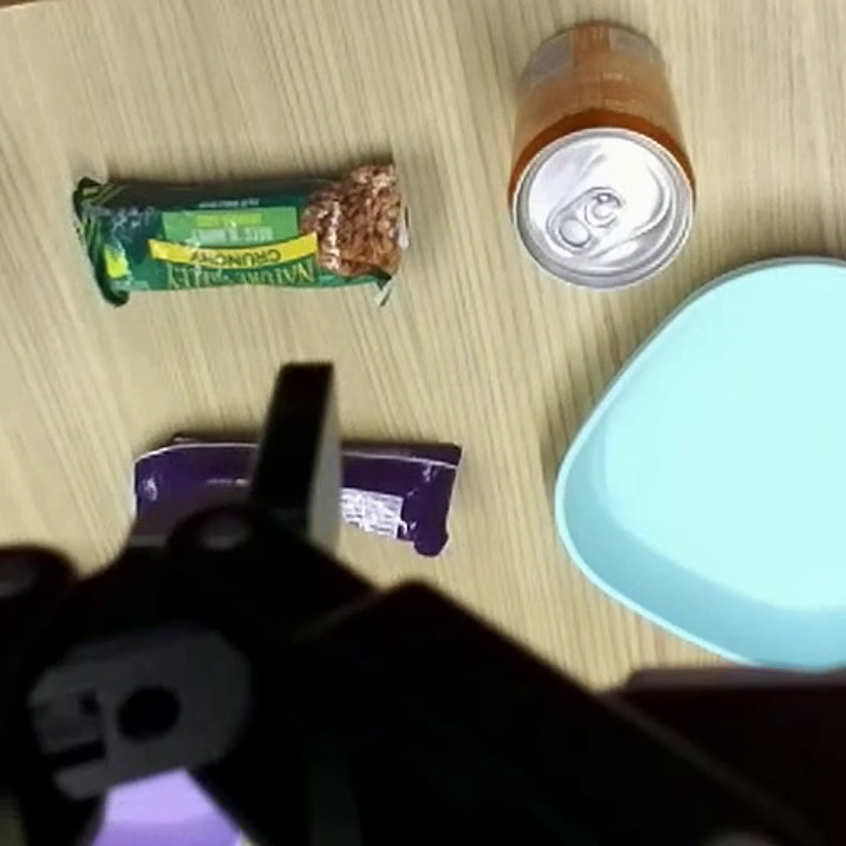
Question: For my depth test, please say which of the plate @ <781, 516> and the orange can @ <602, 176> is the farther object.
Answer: The plate is the farther one.

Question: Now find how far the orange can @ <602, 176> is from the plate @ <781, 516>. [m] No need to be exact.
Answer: Just about 0.24 metres.

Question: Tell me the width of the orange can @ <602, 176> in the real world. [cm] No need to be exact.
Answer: Around 5 centimetres, I'd say.

